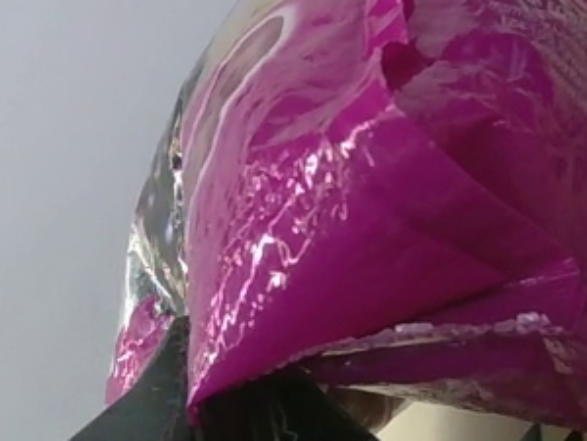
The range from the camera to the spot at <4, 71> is 0.594 m.
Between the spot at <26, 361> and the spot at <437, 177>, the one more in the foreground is the spot at <437, 177>.
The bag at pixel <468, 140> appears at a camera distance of 0.088 m.
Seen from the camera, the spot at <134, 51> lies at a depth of 0.608 m.
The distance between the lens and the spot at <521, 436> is 0.166 m.
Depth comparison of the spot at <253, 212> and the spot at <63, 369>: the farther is the spot at <63, 369>.
